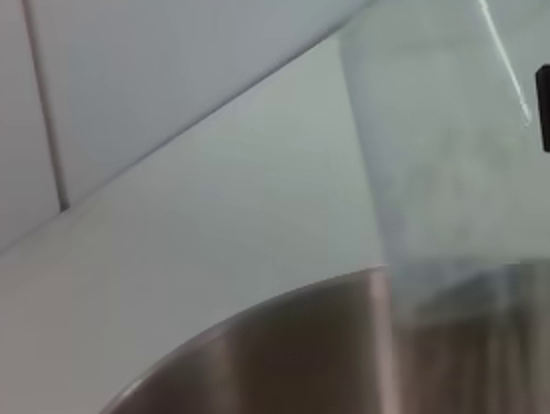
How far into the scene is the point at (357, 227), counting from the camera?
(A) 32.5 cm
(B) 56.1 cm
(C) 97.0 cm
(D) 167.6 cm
B

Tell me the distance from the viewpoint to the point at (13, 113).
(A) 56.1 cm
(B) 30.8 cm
A

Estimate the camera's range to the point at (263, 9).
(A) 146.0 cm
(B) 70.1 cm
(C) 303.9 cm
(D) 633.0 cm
B

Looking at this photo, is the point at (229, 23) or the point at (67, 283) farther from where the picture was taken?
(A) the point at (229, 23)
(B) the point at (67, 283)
A

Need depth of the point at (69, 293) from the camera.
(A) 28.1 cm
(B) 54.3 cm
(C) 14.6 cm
B

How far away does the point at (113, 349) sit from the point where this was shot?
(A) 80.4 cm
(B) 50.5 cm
B

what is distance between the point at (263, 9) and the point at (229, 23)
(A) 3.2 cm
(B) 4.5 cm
A

